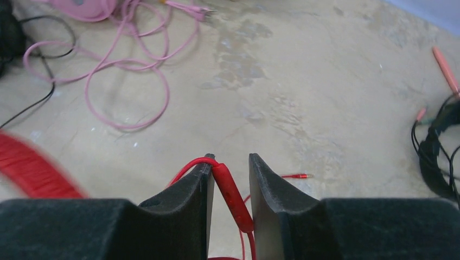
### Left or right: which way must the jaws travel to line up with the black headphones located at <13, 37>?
Left, I think.

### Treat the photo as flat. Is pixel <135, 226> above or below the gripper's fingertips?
In the photo, pixel <135, 226> is below the gripper's fingertips.

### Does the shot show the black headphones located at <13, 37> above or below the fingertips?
In the shot, the black headphones located at <13, 37> is above the fingertips.

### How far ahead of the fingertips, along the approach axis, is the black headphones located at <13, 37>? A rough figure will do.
Looks like 25 cm.

